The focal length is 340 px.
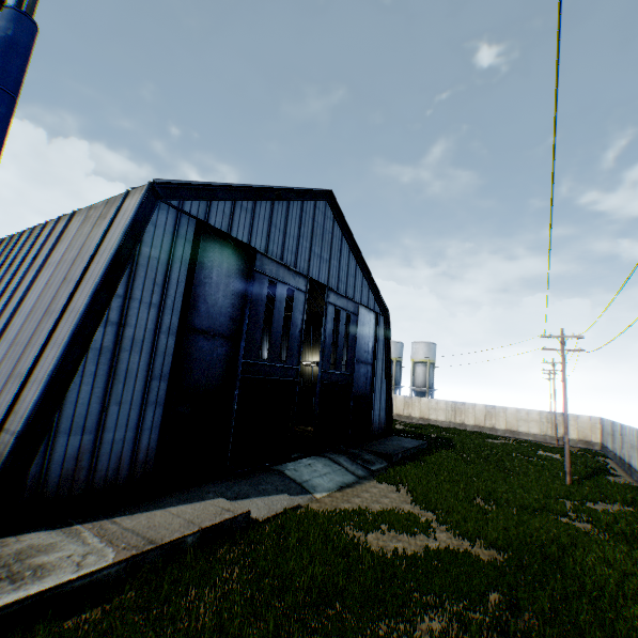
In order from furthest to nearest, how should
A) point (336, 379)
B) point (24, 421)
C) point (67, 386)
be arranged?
point (336, 379) → point (67, 386) → point (24, 421)

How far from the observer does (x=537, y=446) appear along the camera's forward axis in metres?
36.6

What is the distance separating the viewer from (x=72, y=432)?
34.3 feet

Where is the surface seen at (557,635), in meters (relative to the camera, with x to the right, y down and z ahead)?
(5.30, 7.01, 7.62)

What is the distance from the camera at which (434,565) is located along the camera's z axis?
10170 mm

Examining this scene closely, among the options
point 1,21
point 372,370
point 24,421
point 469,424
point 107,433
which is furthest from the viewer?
point 469,424

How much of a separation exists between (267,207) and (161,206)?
20.1ft

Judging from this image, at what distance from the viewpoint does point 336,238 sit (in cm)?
2381

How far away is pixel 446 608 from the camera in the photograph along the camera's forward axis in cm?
818

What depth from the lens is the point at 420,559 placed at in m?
10.6

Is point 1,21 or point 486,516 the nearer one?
point 1,21

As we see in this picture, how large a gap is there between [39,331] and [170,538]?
799 centimetres

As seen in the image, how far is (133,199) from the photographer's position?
12481 millimetres

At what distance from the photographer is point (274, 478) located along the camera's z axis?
52.0 feet

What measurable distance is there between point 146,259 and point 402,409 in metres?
45.3

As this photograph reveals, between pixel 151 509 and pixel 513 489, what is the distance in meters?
17.5

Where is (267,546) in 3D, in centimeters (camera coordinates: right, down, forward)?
(-152, 676, 1036)

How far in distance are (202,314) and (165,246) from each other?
131 inches

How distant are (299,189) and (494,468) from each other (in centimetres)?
2307

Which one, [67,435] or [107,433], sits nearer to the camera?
[67,435]

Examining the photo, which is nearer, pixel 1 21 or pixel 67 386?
pixel 1 21

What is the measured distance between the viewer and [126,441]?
11.8m

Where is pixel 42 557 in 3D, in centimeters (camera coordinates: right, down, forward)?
(-636, 546, 810)
